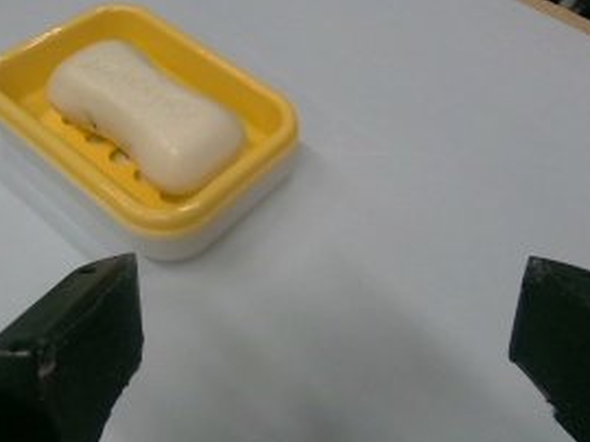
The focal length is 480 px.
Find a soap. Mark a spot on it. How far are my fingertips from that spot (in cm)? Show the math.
Where the fingertips would meet: at (316, 287), depth ≈ 11.2 cm
Soap: at (175, 130), depth ≈ 19.6 cm
Forward = object depth - fingertip depth = 19.6 - 11.2 = 8.4 cm
Right of the fingertips ≈ -5.1 cm
Down from the fingertips ≈ -6.0 cm
Total distance = √(forward² + right² + down²) = √(8.4² + (-5.1)² + (-6.0)²) = 11.5 cm
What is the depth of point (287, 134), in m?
0.208
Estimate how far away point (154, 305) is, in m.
0.200
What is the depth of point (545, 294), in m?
0.082
